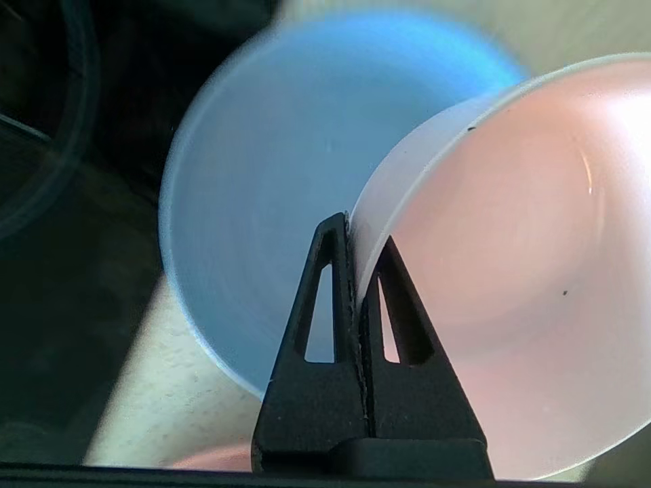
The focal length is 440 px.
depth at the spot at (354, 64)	210 mm.
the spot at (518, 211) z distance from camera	169 mm.
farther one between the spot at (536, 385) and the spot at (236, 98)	The spot at (236, 98).
